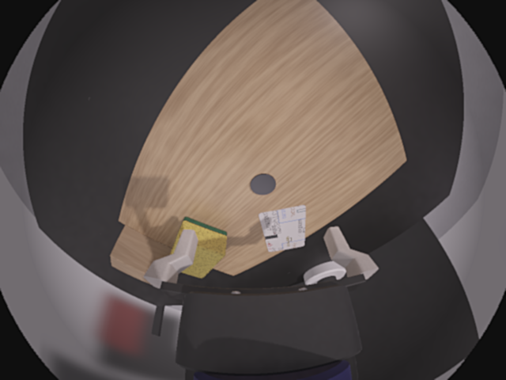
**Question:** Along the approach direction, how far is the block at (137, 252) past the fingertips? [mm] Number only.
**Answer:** 24

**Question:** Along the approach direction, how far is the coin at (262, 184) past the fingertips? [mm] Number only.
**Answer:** 57

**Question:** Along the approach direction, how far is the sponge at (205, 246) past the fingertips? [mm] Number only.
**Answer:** 27

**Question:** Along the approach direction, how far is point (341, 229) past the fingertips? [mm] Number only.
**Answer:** 62

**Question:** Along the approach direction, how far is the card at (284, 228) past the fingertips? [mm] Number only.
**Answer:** 59

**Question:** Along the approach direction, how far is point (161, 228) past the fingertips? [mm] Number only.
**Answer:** 58

